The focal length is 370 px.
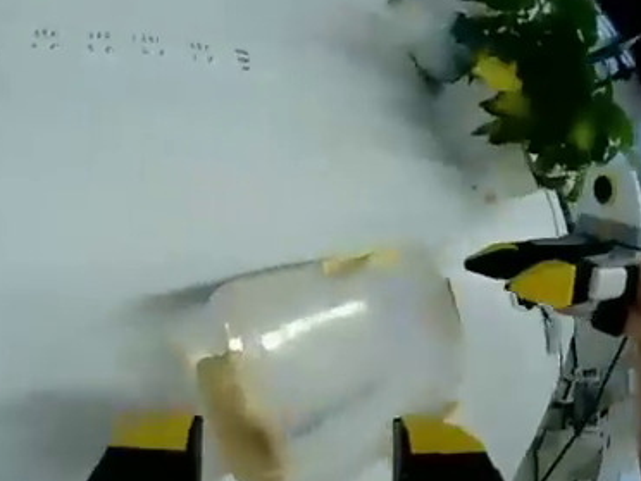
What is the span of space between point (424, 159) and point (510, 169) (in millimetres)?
154

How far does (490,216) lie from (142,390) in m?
0.569

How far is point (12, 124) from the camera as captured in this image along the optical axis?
142mm

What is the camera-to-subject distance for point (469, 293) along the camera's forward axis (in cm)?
43.1

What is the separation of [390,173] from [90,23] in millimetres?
317

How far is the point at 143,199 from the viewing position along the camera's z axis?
19.1 cm

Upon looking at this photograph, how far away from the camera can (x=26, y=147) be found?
0.147 m

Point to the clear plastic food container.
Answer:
[331, 366]

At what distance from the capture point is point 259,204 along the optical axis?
24.8 cm

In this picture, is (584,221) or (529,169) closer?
(584,221)

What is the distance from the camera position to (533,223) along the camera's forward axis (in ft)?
2.666

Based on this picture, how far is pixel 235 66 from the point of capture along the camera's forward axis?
0.272 m

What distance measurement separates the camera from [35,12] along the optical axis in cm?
15.8

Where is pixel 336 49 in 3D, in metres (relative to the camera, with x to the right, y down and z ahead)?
(0.022, -0.229, 0.394)

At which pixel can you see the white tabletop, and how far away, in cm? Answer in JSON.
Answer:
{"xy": [12, 166], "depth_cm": 13.9}

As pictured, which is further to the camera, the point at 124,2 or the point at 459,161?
the point at 459,161

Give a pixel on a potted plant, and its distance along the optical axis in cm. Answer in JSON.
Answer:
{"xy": [547, 81], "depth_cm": 35.9}

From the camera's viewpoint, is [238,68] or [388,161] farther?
[388,161]

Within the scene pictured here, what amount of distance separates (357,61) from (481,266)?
0.297 m

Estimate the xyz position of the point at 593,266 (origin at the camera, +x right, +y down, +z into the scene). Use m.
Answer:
(0.181, 0.015, 0.190)
